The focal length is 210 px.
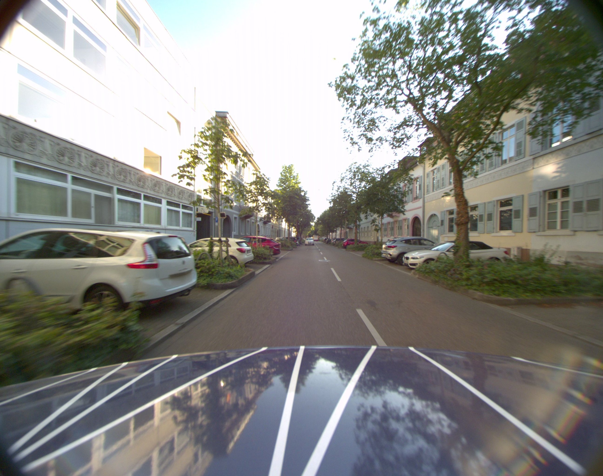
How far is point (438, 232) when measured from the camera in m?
18.8

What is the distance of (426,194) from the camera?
20387mm

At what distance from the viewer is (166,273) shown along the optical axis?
400cm

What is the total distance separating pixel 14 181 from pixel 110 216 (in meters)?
3.25

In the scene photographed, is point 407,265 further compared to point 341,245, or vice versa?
point 341,245

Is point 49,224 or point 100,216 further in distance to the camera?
point 100,216

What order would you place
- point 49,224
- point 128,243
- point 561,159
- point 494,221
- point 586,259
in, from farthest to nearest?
point 494,221
point 561,159
point 586,259
point 49,224
point 128,243

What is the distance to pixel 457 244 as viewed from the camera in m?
7.72

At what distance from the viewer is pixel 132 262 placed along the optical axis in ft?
12.0

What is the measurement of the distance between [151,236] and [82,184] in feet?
12.9

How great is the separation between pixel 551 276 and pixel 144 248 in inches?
401

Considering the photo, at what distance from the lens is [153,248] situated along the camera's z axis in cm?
393

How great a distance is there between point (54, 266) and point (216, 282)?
10.9 feet

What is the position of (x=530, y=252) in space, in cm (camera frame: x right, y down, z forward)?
(1146, 59, 1063)

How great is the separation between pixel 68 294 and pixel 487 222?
60.3 feet

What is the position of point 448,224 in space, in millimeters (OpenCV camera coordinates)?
(11987, -1271, 17418)

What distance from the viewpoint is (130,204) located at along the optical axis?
1098cm

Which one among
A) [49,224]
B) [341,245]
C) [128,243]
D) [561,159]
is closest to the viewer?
[128,243]

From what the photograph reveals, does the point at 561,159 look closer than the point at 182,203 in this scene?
Yes

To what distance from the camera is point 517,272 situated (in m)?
6.73

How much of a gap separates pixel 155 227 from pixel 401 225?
81.5 ft

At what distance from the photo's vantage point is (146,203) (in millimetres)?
11958

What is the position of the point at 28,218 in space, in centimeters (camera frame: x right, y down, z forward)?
(-906, -74, 699)
